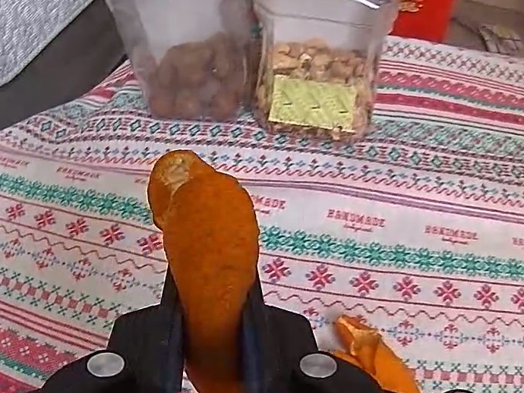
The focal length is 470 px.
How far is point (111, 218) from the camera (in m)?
0.33
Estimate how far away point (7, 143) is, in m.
0.41
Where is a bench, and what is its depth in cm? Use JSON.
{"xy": [481, 197], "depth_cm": 31.0}
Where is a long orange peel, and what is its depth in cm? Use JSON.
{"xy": [212, 250], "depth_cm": 10.0}
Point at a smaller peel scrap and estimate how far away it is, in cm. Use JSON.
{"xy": [371, 353], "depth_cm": 23.5}
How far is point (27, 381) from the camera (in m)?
0.24
